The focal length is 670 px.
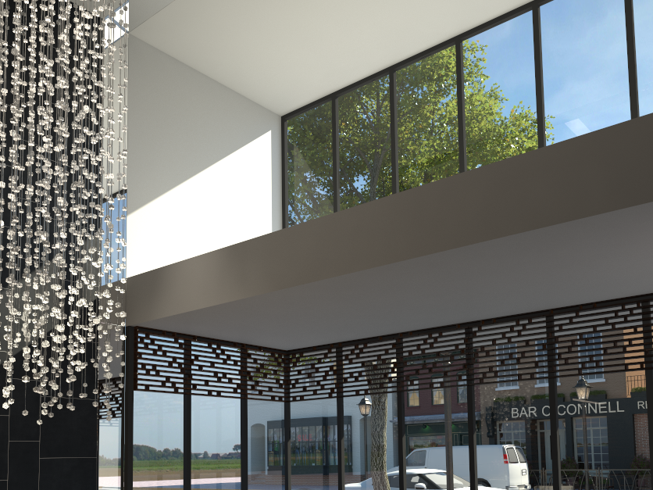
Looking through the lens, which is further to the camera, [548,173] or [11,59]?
[11,59]

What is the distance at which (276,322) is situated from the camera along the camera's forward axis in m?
6.78

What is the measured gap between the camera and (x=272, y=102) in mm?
9203

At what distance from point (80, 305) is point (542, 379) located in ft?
13.6

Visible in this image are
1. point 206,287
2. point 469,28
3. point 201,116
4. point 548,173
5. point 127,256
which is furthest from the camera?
point 201,116

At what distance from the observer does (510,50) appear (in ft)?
24.5

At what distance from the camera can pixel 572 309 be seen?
20.5 ft

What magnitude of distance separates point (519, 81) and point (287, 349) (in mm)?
3938

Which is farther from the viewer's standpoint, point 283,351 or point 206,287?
point 283,351

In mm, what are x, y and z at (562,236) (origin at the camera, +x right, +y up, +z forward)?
(1490, 52, 4350)

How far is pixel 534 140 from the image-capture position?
7.01m

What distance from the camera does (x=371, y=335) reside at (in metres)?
7.55

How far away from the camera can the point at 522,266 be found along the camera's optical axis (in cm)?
497

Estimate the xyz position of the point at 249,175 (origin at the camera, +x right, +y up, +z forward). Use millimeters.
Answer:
(-951, 827, 8801)

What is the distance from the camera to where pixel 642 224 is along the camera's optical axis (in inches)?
164

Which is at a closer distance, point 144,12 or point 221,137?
point 144,12

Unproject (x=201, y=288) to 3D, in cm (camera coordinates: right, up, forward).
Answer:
(-113, -40, 621)

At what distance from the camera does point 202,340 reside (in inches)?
296

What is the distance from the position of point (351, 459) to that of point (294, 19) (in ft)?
15.5

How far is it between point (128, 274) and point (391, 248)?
3.31 meters

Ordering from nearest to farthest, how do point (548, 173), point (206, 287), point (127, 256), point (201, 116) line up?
1. point (548, 173)
2. point (206, 287)
3. point (127, 256)
4. point (201, 116)

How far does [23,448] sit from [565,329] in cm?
502

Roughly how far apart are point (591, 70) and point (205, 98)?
4261 millimetres
